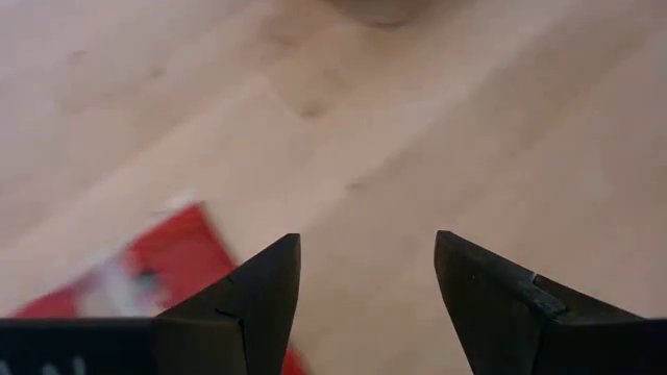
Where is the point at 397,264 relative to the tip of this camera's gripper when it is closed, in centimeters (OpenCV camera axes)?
(2.2, 1.9, 6.7)

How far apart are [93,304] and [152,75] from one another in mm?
133

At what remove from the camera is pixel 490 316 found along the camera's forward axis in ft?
0.239

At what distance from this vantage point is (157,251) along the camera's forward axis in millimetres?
164

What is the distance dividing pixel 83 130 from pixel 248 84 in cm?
9.7

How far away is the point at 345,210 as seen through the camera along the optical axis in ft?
0.603

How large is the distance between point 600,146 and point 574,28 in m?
0.088

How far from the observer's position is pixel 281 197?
185 millimetres

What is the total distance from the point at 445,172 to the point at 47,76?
0.244 m

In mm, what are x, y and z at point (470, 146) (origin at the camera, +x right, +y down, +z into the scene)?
(79, -26, 198)

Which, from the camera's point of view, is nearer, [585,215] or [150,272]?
[150,272]

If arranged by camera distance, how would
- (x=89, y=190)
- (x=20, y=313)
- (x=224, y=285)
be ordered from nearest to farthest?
(x=224, y=285), (x=20, y=313), (x=89, y=190)

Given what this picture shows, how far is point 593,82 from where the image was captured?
0.215 metres

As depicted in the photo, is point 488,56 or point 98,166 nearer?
point 98,166

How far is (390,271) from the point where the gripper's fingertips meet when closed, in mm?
71

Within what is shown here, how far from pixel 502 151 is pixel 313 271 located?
13.0 centimetres

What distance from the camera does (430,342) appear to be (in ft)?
0.543

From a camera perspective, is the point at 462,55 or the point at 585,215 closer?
the point at 585,215

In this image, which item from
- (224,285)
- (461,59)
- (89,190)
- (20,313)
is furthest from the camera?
(461,59)

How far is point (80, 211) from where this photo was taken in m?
0.178

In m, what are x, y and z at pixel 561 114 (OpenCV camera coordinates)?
(0.139, -0.048, 0.207)

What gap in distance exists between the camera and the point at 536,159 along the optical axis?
0.197 meters

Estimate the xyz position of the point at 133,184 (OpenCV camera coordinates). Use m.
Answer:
(-0.111, -0.003, 0.184)

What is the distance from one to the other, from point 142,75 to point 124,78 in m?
0.011

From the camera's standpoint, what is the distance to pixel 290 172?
189 millimetres

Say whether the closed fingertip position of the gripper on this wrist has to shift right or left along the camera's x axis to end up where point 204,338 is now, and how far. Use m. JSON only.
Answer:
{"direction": "left", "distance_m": 0.028}

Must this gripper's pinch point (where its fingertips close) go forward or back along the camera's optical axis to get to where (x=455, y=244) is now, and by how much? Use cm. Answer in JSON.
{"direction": "back", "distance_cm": 1.9}
